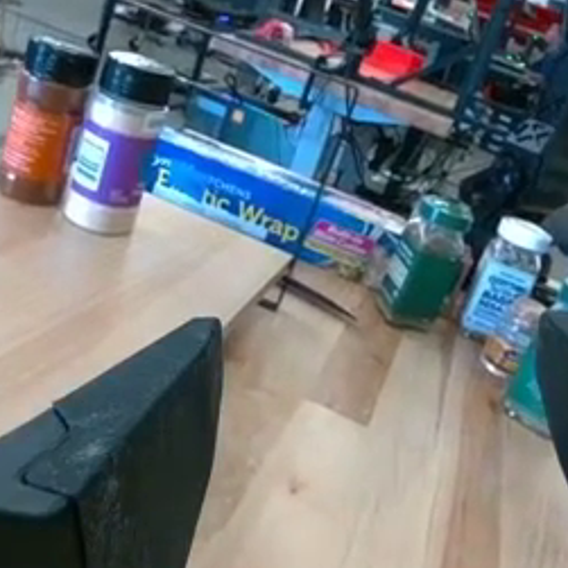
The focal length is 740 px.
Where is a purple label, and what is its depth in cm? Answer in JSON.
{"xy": [112, 155], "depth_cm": 45.5}
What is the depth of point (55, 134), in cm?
46.4
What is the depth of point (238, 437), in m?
0.40
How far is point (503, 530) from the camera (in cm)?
40.5
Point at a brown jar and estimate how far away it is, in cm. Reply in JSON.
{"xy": [46, 118], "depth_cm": 45.9}
